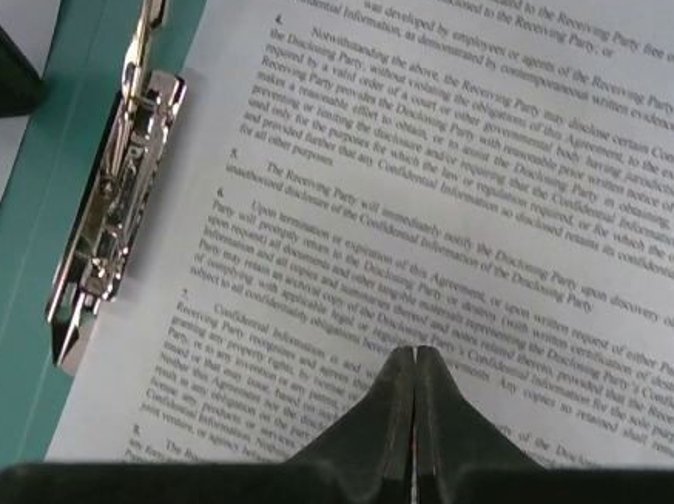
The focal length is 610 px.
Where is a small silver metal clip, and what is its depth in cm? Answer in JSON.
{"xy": [90, 270], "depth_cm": 20.0}
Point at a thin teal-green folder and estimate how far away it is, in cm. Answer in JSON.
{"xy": [0, 399], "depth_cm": 21.4}
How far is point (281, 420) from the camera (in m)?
0.199
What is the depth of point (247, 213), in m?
0.199
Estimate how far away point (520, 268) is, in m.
0.187
